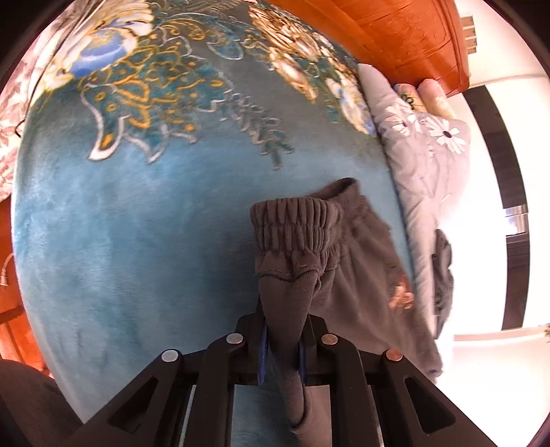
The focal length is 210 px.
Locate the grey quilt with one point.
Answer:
(423, 165)

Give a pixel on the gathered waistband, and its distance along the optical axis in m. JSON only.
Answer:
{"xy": [296, 220], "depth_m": 0.098}

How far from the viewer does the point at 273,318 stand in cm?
8.6

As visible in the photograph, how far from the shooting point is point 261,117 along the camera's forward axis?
0.208 meters

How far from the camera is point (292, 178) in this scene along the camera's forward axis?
0.741ft

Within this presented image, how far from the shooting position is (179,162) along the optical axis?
14.4 cm

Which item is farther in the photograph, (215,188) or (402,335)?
(402,335)

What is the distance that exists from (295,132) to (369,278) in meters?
0.215

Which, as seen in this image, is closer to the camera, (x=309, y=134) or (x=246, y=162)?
(x=246, y=162)

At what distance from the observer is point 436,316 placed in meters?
0.519

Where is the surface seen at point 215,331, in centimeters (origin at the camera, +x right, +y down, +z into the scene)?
(-4.7, 6.8, 14.7)

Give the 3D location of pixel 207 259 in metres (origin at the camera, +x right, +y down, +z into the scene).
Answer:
(-0.052, 0.013, 0.152)

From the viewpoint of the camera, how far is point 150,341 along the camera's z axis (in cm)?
11.3

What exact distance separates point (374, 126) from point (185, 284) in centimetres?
56.6

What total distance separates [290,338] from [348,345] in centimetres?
2.4

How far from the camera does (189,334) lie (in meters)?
0.133

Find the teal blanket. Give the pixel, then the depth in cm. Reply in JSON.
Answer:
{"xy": [137, 241], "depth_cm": 11.9}

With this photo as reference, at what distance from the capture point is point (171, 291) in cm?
13.1

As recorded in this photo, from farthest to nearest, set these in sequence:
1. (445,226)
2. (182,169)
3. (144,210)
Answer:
(445,226) → (182,169) → (144,210)

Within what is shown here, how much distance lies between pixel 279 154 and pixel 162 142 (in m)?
0.125
